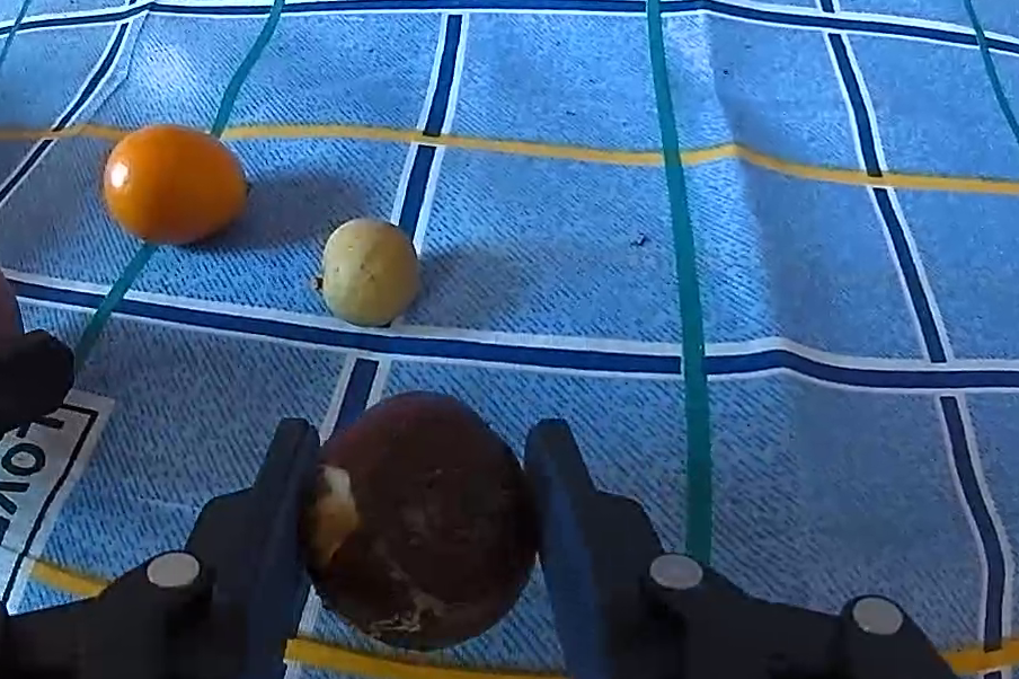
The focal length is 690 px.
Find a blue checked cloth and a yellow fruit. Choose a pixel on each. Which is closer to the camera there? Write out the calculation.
Blue checked cloth: at (975, 280), depth ≈ 16.1 cm
Yellow fruit: at (174, 183), depth ≈ 18.1 cm
Comparison: 16.1 < 18.1
Closer: blue checked cloth
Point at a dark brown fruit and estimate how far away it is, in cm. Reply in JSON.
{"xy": [418, 509], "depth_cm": 9.4}
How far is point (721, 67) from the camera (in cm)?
22.9
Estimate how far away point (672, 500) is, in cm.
13.1
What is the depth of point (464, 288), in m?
0.178
